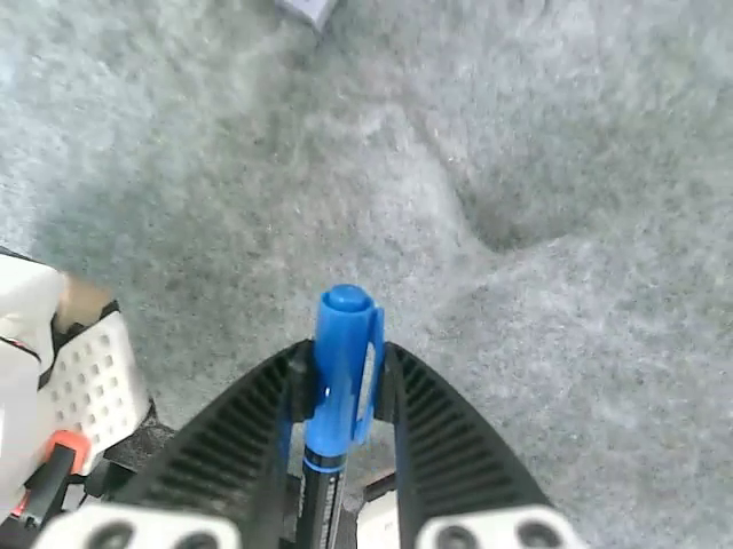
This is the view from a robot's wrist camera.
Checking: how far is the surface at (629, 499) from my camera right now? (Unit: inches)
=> 10.2
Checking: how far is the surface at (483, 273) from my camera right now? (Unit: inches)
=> 9.0
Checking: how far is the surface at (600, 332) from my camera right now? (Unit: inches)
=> 9.2
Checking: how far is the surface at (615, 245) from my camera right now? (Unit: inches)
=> 8.7
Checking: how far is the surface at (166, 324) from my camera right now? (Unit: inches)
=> 9.6
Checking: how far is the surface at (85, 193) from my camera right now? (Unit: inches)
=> 8.9
